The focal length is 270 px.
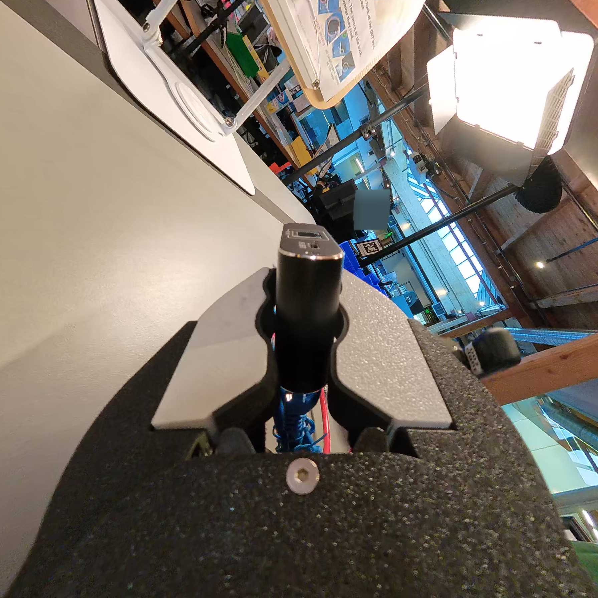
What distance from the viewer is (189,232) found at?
232 mm

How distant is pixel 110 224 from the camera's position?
16.4 centimetres

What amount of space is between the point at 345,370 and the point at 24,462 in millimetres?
111

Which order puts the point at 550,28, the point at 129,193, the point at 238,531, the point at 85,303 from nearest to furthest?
the point at 238,531 < the point at 85,303 < the point at 129,193 < the point at 550,28

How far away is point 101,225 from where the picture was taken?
0.158m

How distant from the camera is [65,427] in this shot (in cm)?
10.5

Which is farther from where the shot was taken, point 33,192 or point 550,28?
point 550,28

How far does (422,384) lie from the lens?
0.071 m

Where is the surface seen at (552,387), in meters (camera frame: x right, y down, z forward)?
(1.419, 0.491, 1.482)

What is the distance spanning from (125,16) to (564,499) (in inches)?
145.06

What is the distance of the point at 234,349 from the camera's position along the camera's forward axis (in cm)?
8.2

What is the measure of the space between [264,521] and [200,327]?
0.196 ft

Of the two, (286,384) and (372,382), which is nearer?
(372,382)

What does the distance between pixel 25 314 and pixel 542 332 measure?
19.050 ft

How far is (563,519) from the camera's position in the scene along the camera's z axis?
2306mm

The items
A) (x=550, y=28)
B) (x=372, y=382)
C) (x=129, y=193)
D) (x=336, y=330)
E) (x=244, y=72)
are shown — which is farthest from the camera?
(x=244, y=72)

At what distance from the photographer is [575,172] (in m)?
2.842

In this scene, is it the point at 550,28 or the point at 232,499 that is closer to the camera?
the point at 232,499

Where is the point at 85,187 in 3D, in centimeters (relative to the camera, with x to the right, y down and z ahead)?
(-12.5, -6.5, 15.9)

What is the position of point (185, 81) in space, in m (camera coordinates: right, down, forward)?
(-0.160, -0.310, 0.379)

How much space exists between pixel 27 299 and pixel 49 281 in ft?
0.041

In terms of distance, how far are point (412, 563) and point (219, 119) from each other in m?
0.552

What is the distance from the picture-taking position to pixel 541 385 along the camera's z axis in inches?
59.05
